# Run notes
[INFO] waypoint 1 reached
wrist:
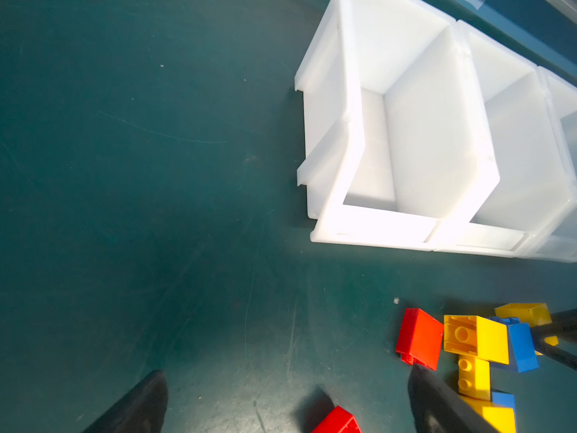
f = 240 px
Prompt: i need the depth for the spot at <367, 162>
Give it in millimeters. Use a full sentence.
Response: The spot at <367, 162> has a depth from the camera of 242 millimeters.

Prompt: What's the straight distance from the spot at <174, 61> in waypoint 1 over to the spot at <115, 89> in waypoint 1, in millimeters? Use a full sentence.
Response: The distance separating the spot at <174, 61> in waypoint 1 and the spot at <115, 89> in waypoint 1 is roughly 49 millimeters.

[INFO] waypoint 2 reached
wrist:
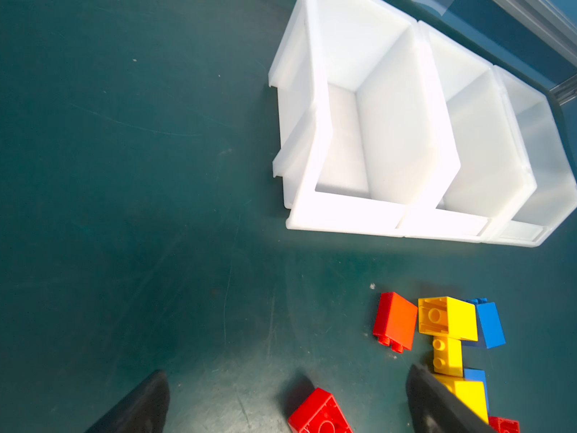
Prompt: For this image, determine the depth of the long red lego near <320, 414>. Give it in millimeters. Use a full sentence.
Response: The camera sees the long red lego near <320, 414> at a depth of 160 millimeters.

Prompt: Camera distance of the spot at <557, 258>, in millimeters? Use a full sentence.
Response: The camera sees the spot at <557, 258> at a depth of 394 millimeters.

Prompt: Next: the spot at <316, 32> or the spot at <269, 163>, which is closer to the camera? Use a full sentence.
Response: Measured from the camera, the closer of the spot at <316, 32> and the spot at <269, 163> is the spot at <316, 32>.

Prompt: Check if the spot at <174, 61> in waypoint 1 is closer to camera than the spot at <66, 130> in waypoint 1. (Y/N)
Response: N.

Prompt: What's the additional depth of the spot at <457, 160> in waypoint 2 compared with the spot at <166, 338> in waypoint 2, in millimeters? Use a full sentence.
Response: The camera's distance to the spot at <457, 160> in waypoint 2 is greater than its distance to the spot at <166, 338> in waypoint 2 by 47 millimeters.

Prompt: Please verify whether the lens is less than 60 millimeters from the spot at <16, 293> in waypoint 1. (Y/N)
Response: N.

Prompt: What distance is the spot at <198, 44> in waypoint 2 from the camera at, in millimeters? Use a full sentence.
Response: The depth at the spot at <198, 44> in waypoint 2 is 220 millimeters.

